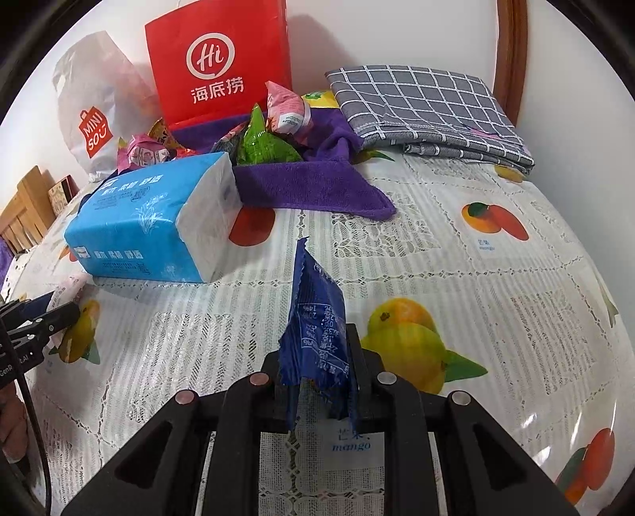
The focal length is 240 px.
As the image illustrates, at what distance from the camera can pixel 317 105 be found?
1.034 feet

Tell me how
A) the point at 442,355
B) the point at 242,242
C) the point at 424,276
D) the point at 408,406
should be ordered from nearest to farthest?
the point at 408,406 < the point at 442,355 < the point at 424,276 < the point at 242,242

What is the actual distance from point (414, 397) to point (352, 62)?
1.668 ft

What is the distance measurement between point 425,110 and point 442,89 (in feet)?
0.321

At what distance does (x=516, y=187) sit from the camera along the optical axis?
0.777ft

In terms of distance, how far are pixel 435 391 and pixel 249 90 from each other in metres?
0.424

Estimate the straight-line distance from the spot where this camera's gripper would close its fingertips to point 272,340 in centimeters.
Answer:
2.8

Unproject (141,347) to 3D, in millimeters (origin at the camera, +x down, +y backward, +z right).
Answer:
(50, -120, -117)

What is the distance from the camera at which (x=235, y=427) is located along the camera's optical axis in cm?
5.5

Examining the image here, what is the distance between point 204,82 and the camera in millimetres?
269

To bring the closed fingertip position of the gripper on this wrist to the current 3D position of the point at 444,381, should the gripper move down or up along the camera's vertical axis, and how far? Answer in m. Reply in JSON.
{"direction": "down", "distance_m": 0.021}

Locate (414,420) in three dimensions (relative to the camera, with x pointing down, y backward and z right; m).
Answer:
(0.043, -0.057, 0.026)

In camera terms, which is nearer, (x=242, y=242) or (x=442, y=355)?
(x=442, y=355)

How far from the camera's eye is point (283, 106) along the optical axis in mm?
218

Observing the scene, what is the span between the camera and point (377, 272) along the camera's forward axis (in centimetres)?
15.4

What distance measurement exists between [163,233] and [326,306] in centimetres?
10.3

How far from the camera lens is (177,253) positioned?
5.11 inches

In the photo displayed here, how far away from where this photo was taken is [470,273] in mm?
150

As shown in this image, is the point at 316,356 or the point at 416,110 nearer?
the point at 316,356

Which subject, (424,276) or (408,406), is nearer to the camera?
(408,406)

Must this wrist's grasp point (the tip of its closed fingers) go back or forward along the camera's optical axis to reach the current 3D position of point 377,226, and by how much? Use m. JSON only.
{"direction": "forward", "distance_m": 0.052}

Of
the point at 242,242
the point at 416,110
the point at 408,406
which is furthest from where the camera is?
the point at 416,110

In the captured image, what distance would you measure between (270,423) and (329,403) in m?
0.034

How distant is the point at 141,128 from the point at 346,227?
16.99 inches

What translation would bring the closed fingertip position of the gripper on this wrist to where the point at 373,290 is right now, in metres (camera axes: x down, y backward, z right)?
(-0.024, -0.016, 0.030)

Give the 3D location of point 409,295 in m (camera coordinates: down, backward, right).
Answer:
(0.016, -0.141, 0.053)

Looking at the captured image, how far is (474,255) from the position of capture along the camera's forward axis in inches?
6.29
